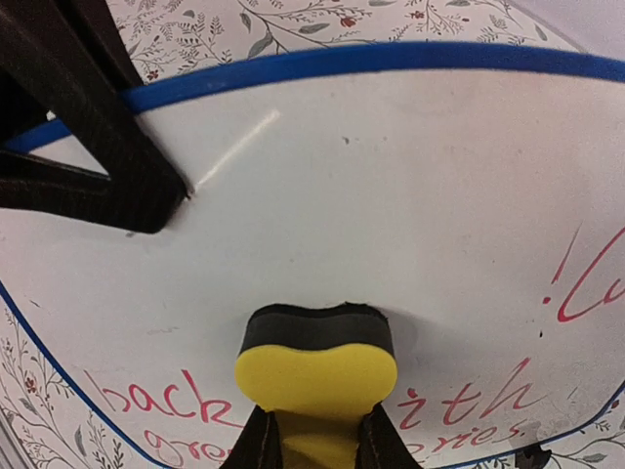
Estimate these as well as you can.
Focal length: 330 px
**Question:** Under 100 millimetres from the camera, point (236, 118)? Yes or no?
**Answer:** Yes

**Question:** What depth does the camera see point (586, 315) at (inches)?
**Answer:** 3.5 inches

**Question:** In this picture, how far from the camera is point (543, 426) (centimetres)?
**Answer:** 13.5 centimetres

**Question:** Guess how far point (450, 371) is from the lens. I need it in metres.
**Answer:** 0.100 metres

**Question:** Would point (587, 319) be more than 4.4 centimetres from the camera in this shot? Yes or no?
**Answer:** Yes

